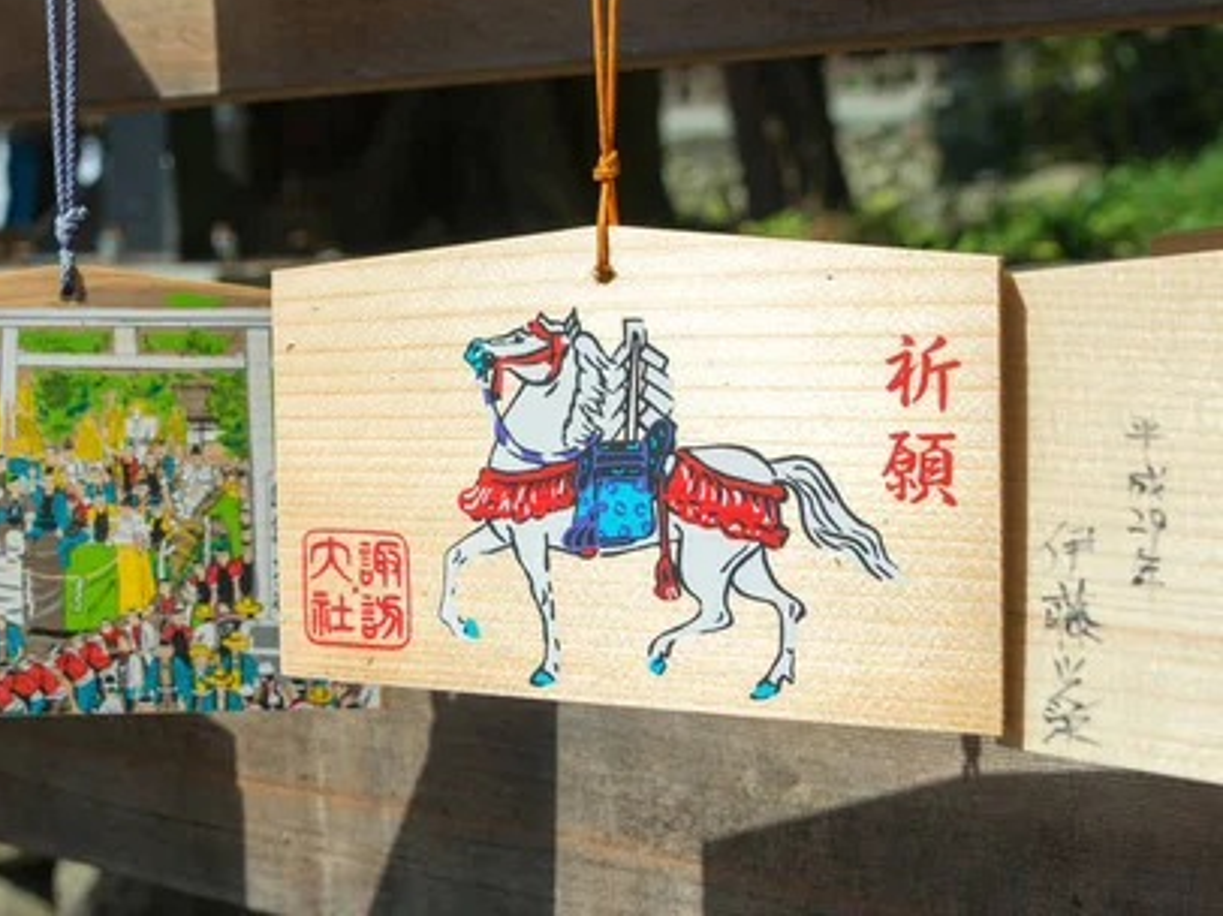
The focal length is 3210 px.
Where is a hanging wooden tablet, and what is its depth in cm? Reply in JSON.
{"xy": [649, 477], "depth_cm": 57.3}
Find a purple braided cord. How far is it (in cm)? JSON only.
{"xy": [64, 46], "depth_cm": 73.8}
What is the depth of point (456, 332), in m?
0.589
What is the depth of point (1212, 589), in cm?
52.5
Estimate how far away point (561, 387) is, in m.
0.575
